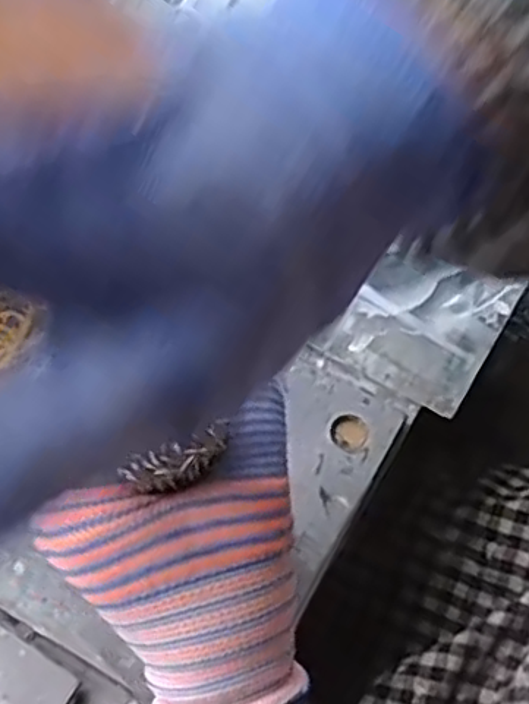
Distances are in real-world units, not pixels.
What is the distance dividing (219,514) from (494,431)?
0.962 meters

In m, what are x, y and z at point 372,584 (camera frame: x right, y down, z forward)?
(0.070, 0.151, 0.546)

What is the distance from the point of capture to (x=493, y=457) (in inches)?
45.65

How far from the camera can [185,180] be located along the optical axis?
0.125 metres

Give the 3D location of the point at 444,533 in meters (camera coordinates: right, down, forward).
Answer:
(0.114, 0.115, 0.532)

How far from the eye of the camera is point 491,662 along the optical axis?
1.594 feet

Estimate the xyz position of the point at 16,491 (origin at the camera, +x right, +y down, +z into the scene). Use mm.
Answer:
(-31, 18, 106)

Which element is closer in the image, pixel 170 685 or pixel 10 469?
pixel 10 469

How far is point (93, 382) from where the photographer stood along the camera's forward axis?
0.114m

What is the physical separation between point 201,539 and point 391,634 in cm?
31.9

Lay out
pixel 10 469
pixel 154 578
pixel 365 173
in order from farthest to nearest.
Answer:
pixel 154 578
pixel 365 173
pixel 10 469

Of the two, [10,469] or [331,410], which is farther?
[331,410]

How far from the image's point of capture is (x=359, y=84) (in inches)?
6.33

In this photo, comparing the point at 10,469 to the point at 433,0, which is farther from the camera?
the point at 433,0

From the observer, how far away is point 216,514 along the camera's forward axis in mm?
266

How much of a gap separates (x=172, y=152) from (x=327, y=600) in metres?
0.476

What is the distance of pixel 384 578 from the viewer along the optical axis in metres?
0.544

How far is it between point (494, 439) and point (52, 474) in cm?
111.7

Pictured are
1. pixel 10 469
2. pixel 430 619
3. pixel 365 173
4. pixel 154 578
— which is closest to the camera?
pixel 10 469

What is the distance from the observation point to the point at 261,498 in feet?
0.882

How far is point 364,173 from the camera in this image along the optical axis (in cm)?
15.8

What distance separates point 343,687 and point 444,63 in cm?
47.0

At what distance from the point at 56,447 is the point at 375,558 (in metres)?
0.466
